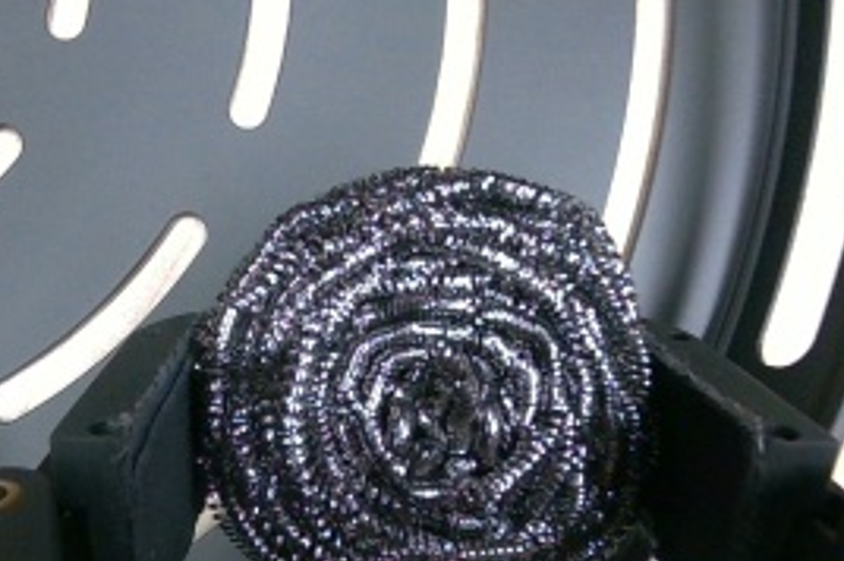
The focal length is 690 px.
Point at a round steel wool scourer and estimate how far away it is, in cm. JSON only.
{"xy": [423, 357], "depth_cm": 8.1}
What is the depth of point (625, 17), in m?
0.144
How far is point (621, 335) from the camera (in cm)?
8.4
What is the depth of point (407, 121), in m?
0.142
